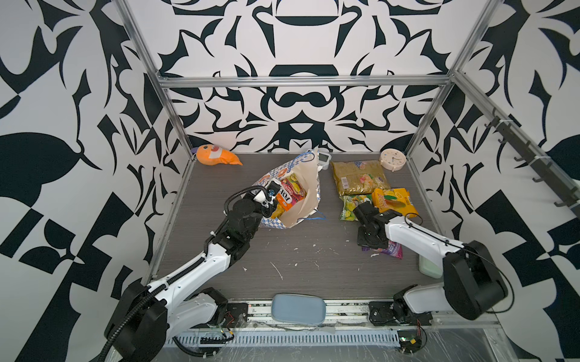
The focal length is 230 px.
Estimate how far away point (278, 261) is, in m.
0.88
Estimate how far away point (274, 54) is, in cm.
88.7
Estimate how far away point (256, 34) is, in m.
0.83
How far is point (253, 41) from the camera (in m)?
0.85
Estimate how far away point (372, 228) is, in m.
0.66
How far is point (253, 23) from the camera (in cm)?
80.4
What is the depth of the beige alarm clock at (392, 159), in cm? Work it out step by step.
Real size ≈ 13.1 cm
Edge pixels: (383, 150), (401, 168)
Size in pixels = √((401 - 383)² + (168 - 150)²) = 25 px
Distance = focal length · real size / size in pixels = 230 · 13.1 / 25 = 120.5 cm
